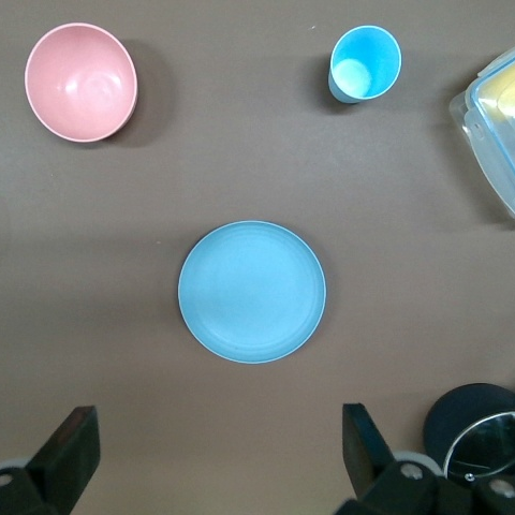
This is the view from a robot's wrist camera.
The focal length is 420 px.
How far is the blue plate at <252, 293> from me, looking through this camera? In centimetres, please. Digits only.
57.8
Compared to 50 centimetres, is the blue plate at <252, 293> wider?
no
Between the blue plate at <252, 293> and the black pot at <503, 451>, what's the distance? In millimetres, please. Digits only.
413
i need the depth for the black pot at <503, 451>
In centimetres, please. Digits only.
57.2
